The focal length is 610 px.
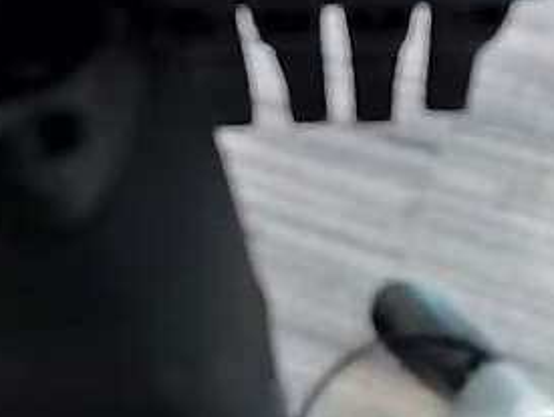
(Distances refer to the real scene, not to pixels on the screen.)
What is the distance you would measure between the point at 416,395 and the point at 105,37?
1.769ft

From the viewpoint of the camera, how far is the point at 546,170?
55.4 cm

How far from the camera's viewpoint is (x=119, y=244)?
0.225 ft

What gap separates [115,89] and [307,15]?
0.094 feet

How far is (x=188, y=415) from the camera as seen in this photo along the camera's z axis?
8.6cm

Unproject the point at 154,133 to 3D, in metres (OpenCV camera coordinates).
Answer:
(-0.013, -0.008, 0.068)

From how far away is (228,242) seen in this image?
0.083m

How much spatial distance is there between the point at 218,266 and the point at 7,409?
0.095 ft

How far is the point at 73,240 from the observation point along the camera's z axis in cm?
6.6

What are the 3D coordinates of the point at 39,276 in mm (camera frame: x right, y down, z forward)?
(-24, 6, 68)

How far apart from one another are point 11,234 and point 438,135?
0.567 metres

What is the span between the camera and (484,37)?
0.317 feet

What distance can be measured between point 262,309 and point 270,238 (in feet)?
1.743

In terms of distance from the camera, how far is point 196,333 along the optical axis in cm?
8.1

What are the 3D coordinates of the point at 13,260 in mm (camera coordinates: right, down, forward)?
(-26, 5, 66)

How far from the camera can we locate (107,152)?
6.4 cm

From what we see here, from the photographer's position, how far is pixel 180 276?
76mm
